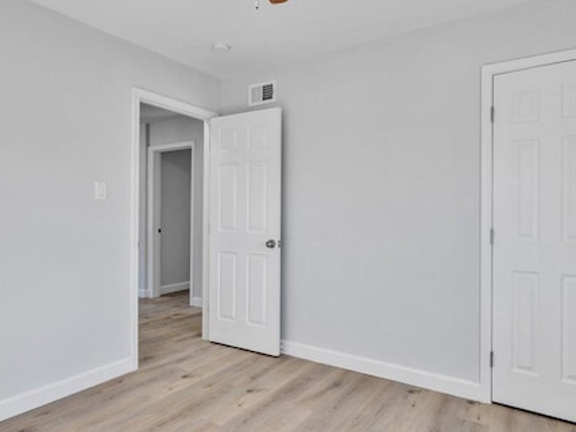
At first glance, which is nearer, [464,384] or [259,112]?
[464,384]

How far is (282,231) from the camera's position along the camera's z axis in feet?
12.0

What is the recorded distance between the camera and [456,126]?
9.13 feet

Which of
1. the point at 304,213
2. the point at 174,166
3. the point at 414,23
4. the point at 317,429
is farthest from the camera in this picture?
the point at 174,166

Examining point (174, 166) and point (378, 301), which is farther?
point (174, 166)

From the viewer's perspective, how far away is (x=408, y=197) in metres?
2.98

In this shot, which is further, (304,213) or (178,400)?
(304,213)

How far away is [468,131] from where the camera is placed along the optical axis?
8.97 ft

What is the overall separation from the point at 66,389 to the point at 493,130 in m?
3.23

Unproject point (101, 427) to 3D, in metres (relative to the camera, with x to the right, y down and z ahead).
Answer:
(-1.04, 1.18, 2.42)

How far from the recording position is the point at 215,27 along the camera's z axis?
2978mm

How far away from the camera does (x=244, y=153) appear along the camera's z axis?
3.73 metres

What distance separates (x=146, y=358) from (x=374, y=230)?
2.13 m

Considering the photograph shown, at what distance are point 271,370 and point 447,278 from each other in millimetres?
1482

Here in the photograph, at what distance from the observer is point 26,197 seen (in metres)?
2.63

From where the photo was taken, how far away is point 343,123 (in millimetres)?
3292

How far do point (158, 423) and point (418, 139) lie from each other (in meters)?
2.44

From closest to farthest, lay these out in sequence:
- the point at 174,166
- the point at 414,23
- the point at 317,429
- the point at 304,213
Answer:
the point at 317,429 → the point at 414,23 → the point at 304,213 → the point at 174,166

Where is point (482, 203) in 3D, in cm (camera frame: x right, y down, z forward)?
(124, -8, 267)

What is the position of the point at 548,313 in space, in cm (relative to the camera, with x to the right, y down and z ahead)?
(154, 58, 247)

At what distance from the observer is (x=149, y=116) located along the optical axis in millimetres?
5593

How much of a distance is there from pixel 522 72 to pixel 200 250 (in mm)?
4213

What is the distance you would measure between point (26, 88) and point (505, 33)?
3004mm
